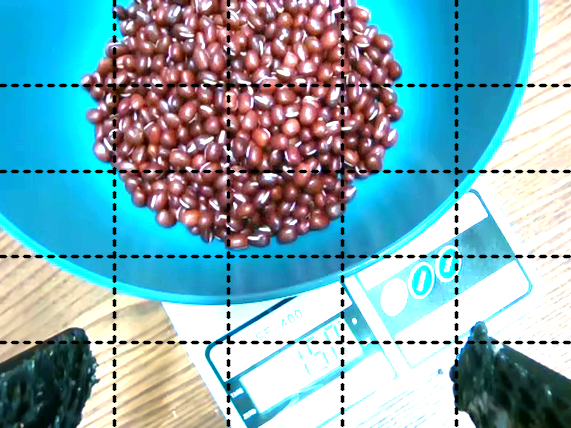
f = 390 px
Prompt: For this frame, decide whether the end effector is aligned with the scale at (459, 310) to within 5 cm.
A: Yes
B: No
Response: B

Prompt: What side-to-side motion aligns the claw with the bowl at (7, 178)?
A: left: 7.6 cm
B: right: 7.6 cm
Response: A

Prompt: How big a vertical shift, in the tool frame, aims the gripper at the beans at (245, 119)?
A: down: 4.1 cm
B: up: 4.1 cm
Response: B

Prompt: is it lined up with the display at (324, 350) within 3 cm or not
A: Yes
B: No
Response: B

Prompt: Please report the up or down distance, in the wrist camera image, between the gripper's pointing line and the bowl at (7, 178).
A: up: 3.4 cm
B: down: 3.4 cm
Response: A

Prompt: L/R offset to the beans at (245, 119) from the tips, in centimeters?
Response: Left: 1.3 cm.

